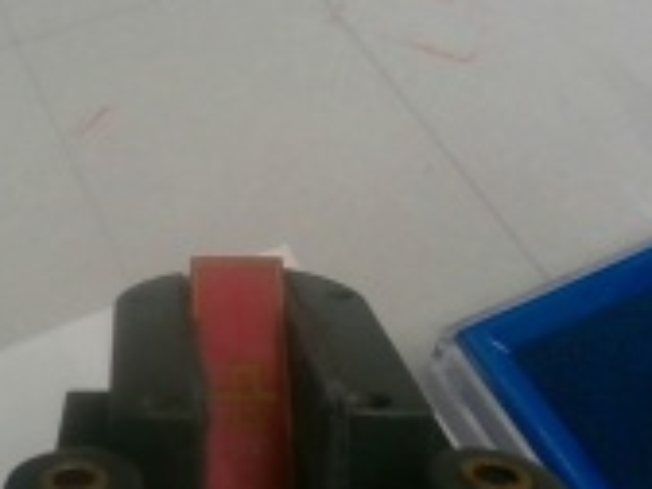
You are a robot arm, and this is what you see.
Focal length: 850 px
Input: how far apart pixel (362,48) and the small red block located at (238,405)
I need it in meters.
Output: 0.180 m
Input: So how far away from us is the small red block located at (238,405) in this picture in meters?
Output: 0.092 m
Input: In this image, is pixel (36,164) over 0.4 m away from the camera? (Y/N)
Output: N
